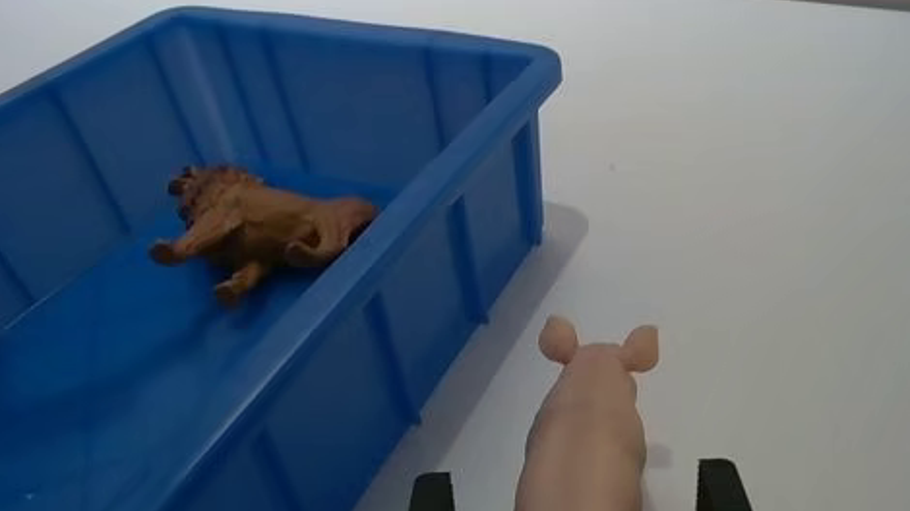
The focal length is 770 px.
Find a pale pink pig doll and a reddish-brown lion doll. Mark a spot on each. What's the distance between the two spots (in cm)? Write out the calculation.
Pale pink pig doll: pixel (577, 484), depth ≈ 15.8 cm
Reddish-brown lion doll: pixel (258, 215), depth ≈ 27.4 cm
Offset in the image plane ≈ 13.1 cm
Depth offset = 27.4 - 15.8 = 11.6 cm
Distance = √(offset in the image plane² + depth offset²) = √(13.1² + 11.6²) = 17.5 cm
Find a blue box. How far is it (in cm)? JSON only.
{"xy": [510, 64], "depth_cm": 26.8}
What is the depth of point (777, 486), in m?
0.22
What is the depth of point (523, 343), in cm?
26.3
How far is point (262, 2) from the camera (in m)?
0.51
